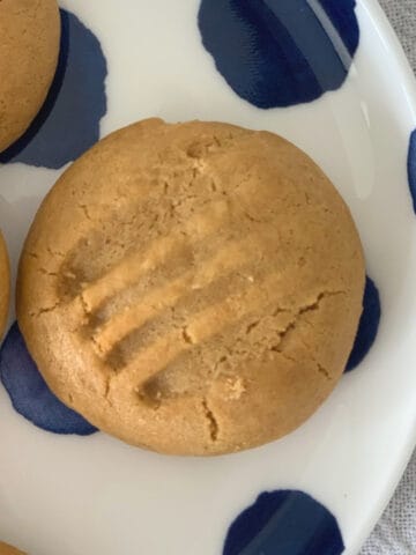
Operator: Length of the straight line joining the round cookie near (191,286) and the point at (234,317), in millimetres?
Robot: 10
Operator: In this picture, how far from the camera is the round cookie near (191,286), in millimetres?
Robot: 282
Operator: What depth does the camera see the point at (44,65) at, in millimetres?
Robot: 297
Operator: How far away from the viewer does the point at (234,317) sit, in millimetres?
Robot: 281
Operator: What depth would a depth sensor at the camera report for the point at (153,211), in millimetres?
Robot: 285
Operator: Let me know the depth of the point at (221,400). [millimetres]
Robot: 282
Operator: In three-dimensional space, how far apart are the point at (44,65) and the point at (221,400), in millimetres?
Robot: 73
